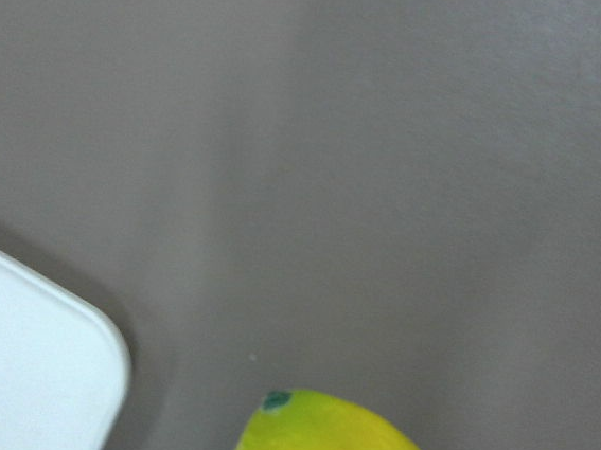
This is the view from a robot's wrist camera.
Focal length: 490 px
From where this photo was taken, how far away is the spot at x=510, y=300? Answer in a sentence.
Measured from the camera, the spot at x=510, y=300 is 20.9 centimeters away.
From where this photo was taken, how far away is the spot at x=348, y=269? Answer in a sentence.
Measured from the camera, the spot at x=348, y=269 is 22.1 centimeters away.
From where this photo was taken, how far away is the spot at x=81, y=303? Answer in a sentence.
Measured from the camera, the spot at x=81, y=303 is 23.4 centimeters away.
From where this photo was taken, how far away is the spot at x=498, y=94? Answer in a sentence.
Measured from the camera, the spot at x=498, y=94 is 20.4 centimeters away.
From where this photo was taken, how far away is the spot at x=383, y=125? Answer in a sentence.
Measured from the camera, the spot at x=383, y=125 is 21.3 centimeters away.
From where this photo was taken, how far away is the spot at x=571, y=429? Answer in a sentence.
Measured from the camera, the spot at x=571, y=429 is 20.9 centimeters away.
